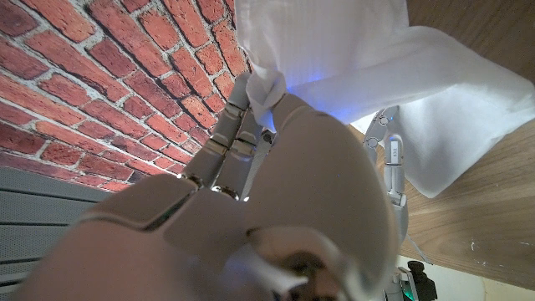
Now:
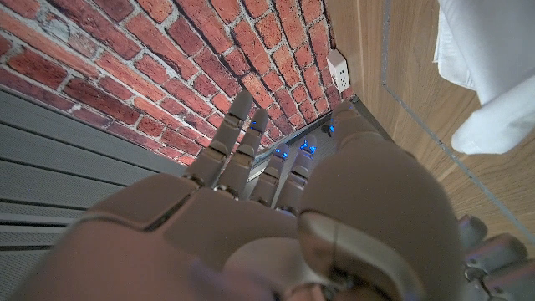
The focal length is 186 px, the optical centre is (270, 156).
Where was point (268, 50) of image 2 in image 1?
[210, 76]
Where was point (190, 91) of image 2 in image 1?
[119, 113]
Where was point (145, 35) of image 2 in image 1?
[55, 53]
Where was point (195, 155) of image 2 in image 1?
[125, 180]
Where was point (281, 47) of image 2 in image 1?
[222, 73]
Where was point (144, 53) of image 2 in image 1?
[54, 73]
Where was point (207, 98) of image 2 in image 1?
[141, 119]
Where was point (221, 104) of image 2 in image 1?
[158, 124]
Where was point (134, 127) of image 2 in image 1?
[36, 156]
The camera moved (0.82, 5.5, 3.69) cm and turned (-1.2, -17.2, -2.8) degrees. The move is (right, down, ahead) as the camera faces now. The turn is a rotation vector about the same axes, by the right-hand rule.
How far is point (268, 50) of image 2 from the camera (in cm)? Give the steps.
Same point in image 1: (210, 76)
Lens distortion: small, but non-square pixels can throw off triangulation
Depth ≈ 62.1 cm
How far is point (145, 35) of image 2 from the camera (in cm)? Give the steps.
Same point in image 1: (55, 53)
Lens distortion: small, but non-square pixels can throw off triangulation
Depth ≈ 48.0 cm
